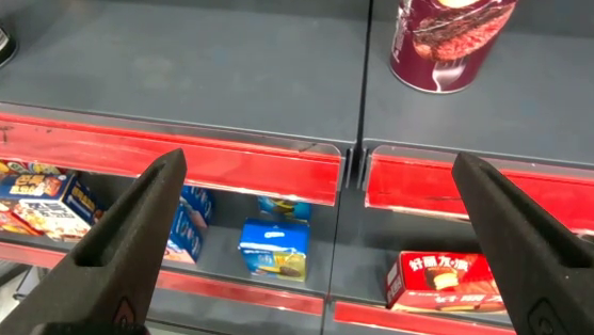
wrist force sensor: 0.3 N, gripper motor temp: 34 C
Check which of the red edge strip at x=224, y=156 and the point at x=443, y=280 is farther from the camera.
point at x=443, y=280
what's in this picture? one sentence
A robot gripper's two dark fingers in front of grey store-style shelves with red edge strips, holding a few packaged food boxes and a can.
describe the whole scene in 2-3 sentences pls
The view looks down at dark grey shelving with red strips along the front edges. The upper shelf is mostly empty apart from a dark red can, while the lower level has several colourful snack-type boxes in blue and red. Two dark gripper fingers reach in from the left and right sides.
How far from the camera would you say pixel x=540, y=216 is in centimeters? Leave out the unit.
8.8
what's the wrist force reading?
0.3 N
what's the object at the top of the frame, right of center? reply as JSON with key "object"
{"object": "dark red cylindrical can"}
